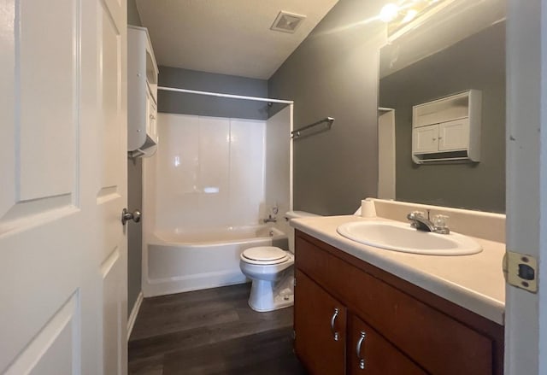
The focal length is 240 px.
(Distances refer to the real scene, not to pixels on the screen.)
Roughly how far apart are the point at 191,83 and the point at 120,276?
2.58 metres

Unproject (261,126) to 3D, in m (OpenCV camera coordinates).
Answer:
(-0.17, -0.82, 3.27)

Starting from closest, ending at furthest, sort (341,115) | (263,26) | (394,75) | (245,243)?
1. (394,75)
2. (341,115)
3. (263,26)
4. (245,243)

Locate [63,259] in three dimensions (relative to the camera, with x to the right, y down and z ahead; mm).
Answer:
(-414, 141, 476)

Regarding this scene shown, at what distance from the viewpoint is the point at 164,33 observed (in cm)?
219

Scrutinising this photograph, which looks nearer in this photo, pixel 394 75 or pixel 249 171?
pixel 394 75

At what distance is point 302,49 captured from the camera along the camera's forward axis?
2.31 metres

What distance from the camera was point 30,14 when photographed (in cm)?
38

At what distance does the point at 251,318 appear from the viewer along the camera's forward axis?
185cm

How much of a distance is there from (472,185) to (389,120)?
0.58 m

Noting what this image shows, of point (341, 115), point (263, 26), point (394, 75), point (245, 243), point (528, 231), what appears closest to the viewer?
point (528, 231)

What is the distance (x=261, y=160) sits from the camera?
329 centimetres

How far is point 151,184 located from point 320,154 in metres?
1.94

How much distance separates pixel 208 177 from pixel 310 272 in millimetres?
2206

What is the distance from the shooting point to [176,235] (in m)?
2.86

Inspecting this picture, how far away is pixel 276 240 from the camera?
2533 mm

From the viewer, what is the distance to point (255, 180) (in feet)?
10.8

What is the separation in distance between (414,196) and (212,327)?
1.58 metres

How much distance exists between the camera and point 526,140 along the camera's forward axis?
0.34m

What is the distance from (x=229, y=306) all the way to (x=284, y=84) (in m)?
2.33

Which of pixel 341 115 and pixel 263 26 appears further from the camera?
pixel 263 26

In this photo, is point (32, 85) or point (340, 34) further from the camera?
point (340, 34)

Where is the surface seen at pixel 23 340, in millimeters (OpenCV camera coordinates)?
(-369, 226, 356)
